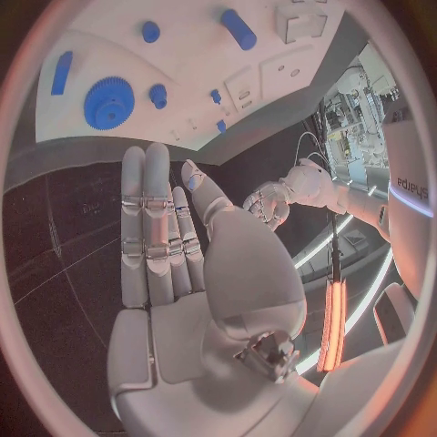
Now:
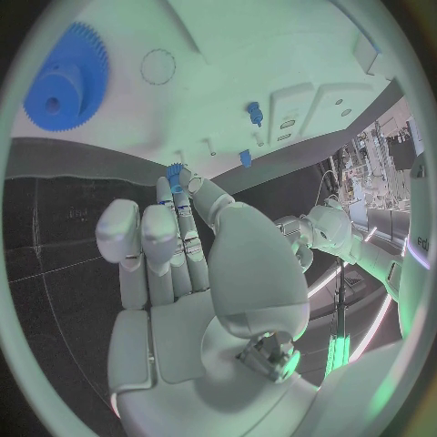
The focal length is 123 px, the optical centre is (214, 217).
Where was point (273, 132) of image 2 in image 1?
[235, 103]
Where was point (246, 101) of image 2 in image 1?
[208, 91]
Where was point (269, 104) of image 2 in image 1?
[225, 87]
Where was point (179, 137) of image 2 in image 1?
[171, 121]
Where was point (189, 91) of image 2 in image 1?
[173, 96]
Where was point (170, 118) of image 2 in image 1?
[164, 112]
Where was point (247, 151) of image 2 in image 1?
[222, 121]
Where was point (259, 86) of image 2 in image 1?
[214, 80]
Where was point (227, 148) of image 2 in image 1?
[205, 122]
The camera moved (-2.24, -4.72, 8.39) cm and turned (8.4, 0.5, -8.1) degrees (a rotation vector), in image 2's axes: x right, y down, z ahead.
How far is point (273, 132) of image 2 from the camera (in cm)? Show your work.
In image 1: (235, 103)
Lens distortion: too large to triangulate
Depth ≈ 15.9 cm
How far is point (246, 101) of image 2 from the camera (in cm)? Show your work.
In image 1: (208, 91)
Lens distortion: too large to triangulate
Depth ≈ 10.5 cm
